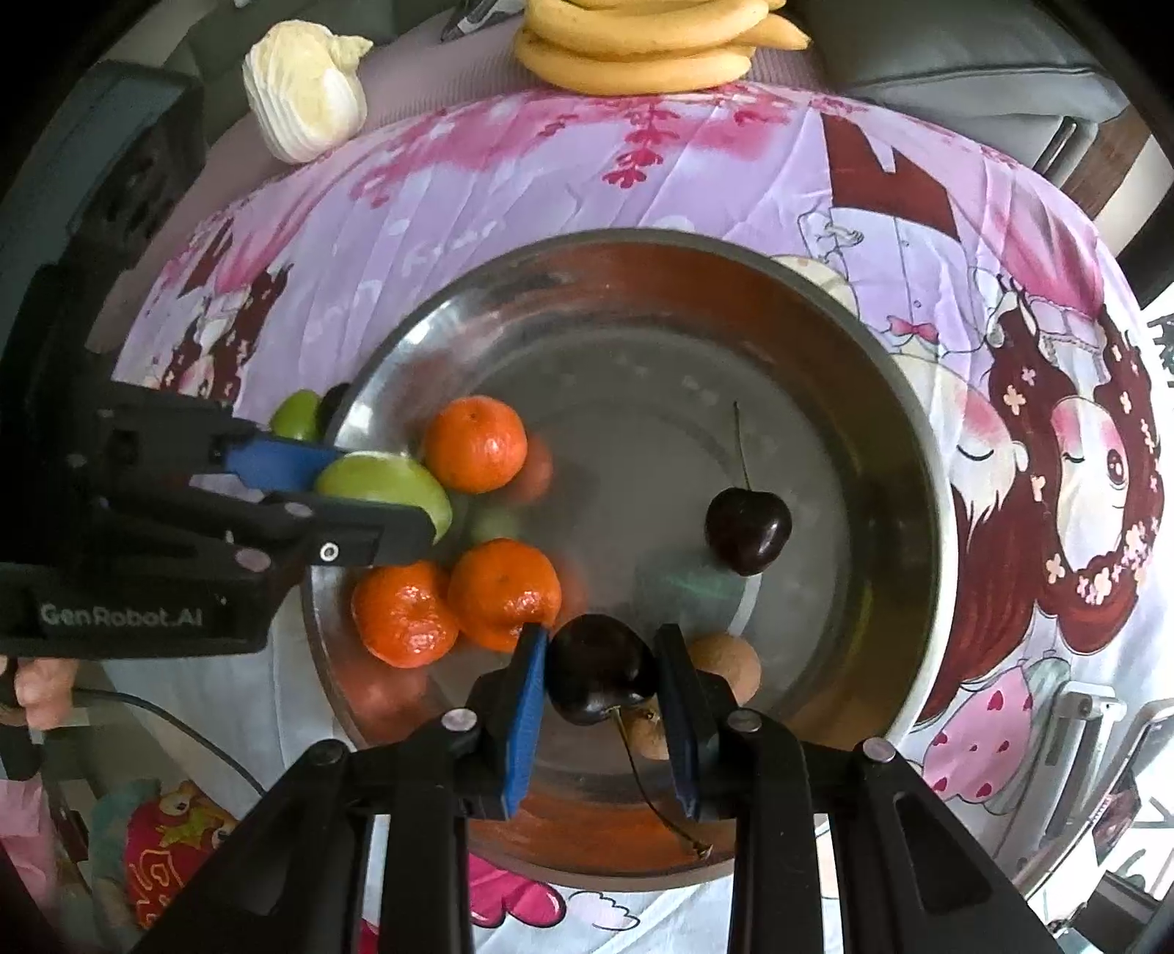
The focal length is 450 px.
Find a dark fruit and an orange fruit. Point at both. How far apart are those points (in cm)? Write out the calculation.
Dark fruit: pixel (601, 667), depth ≈ 10.7 cm
Orange fruit: pixel (475, 445), depth ≈ 14.6 cm
Difference across the image ≈ 7.3 cm
Depth difference = 14.6 - 10.7 = 3.9 cm
Distance = √(difference across the image² + depth difference²) = √(7.3² + 3.9²) = 8.3 cm
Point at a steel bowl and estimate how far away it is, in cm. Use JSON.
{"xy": [625, 343], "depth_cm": 17.1}
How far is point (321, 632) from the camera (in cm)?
14.7
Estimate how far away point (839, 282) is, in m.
0.157
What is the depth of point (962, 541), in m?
0.129
